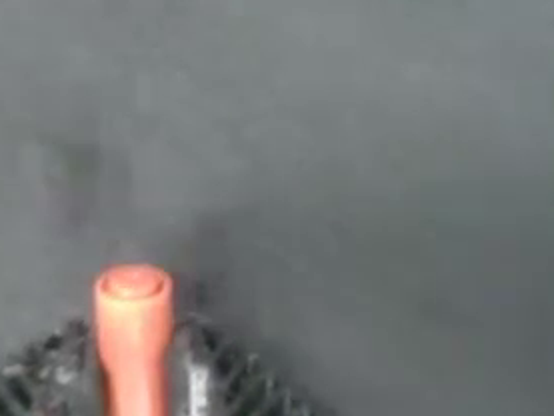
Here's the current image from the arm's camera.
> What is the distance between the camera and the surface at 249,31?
around 111 mm
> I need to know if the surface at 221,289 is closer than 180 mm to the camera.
yep
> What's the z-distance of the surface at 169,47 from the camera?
around 111 mm
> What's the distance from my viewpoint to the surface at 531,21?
around 112 mm
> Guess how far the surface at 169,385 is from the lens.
around 119 mm
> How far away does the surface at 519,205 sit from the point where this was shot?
around 123 mm
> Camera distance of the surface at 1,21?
around 109 mm
